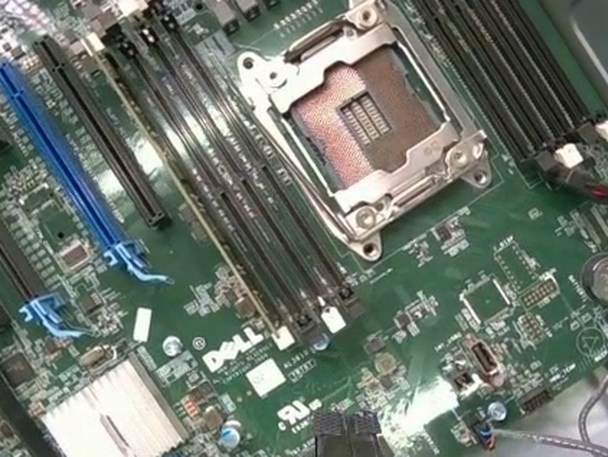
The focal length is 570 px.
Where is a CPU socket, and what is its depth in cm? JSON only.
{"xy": [372, 131], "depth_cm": 24.0}
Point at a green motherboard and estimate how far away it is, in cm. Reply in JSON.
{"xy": [461, 323], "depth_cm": 24.3}
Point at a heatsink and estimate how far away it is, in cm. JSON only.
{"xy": [115, 427], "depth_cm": 23.1}
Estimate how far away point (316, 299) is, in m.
0.236
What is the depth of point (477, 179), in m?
0.243
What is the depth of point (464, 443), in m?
0.243
